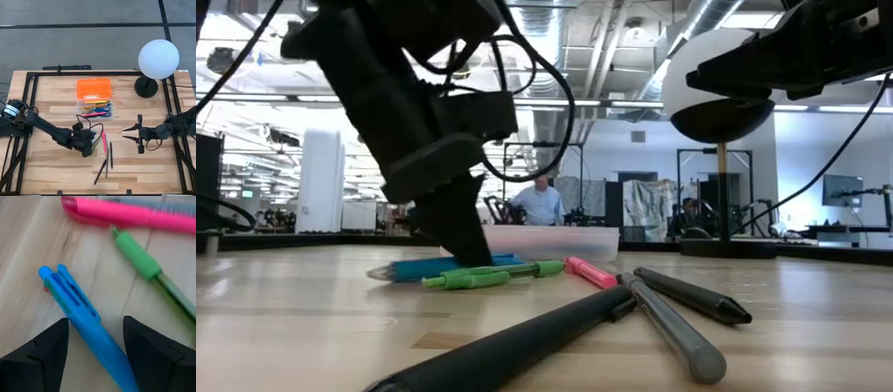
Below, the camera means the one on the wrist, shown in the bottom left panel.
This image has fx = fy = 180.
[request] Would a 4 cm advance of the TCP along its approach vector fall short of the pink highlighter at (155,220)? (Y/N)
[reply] N
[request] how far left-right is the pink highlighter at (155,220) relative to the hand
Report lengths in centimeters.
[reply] right by 3.4 cm
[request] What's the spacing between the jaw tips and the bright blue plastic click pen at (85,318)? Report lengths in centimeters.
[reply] 1.9 cm
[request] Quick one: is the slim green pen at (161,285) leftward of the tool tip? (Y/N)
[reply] N
